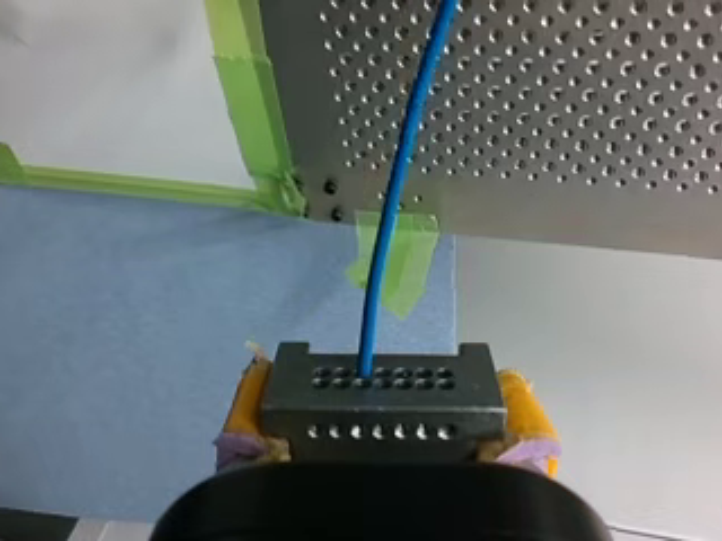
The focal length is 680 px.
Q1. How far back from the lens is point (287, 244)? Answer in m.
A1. 0.684

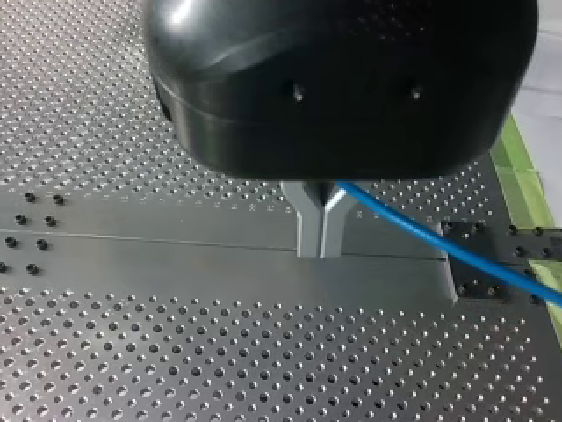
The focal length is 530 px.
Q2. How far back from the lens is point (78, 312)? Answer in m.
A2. 0.489

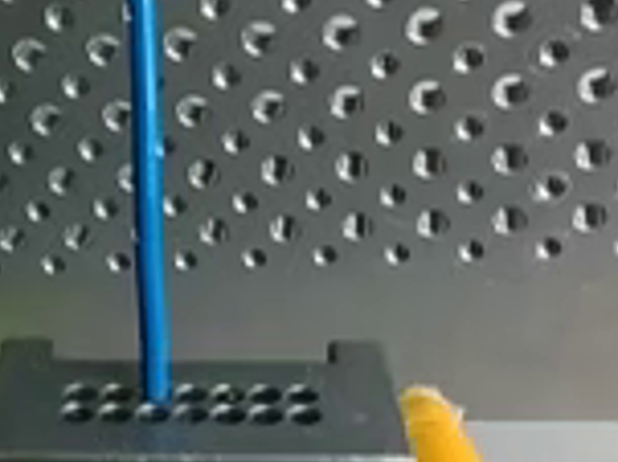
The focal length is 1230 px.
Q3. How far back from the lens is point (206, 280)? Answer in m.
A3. 0.357

